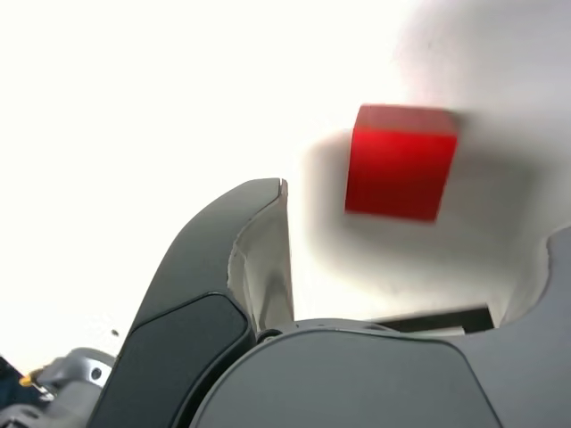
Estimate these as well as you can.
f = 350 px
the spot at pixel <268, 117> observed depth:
18.9cm
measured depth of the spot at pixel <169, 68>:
18.9cm
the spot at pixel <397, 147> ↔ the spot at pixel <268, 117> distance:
8.1cm
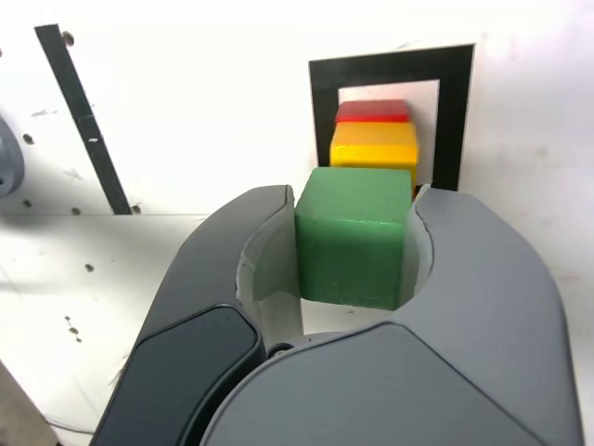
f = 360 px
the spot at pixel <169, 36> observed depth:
23.7cm
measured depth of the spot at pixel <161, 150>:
28.1cm
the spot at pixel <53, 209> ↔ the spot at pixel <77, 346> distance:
20.4cm
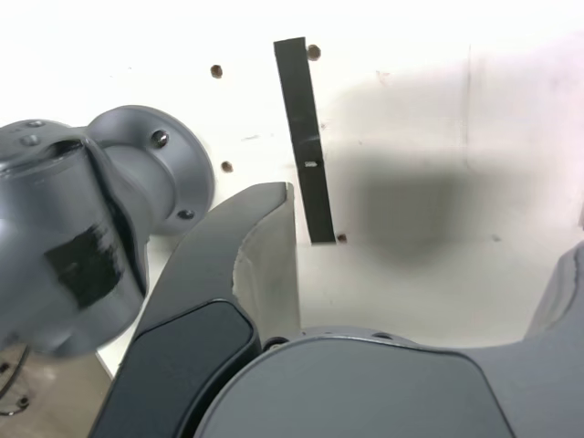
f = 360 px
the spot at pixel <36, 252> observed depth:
16.0cm
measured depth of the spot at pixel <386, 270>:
28.8cm
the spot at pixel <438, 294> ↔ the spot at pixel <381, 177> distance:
11.6cm
